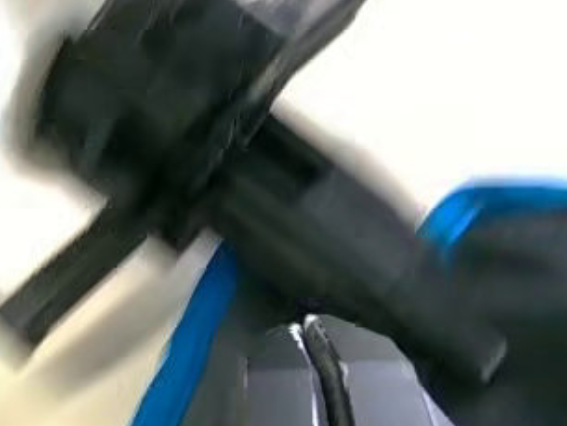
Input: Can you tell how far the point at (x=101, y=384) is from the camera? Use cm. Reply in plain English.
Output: Depth: 16.6 cm.
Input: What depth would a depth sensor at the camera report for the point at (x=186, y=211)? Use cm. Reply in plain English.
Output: Its depth is about 15.9 cm.
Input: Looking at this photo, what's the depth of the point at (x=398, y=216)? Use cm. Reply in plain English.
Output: 15.7 cm from the camera.
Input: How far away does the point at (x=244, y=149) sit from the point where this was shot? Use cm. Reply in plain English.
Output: 15.8 cm from the camera.
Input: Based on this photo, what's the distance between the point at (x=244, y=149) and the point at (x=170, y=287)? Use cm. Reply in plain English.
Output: Roughly 4.9 cm.
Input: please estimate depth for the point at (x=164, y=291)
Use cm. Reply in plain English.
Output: Somewhere near 18.7 cm.
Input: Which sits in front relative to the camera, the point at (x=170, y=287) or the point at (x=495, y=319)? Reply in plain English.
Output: I'd say the point at (x=495, y=319).
